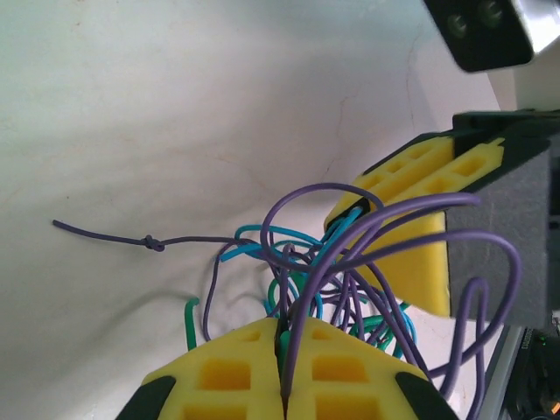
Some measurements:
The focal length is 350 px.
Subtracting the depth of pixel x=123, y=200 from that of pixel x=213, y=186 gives 3 cm.
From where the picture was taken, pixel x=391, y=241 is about 10 cm away.
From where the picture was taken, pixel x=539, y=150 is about 9 cm away.
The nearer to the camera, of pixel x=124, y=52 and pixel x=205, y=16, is pixel x=124, y=52.
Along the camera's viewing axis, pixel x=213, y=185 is 16 cm out.
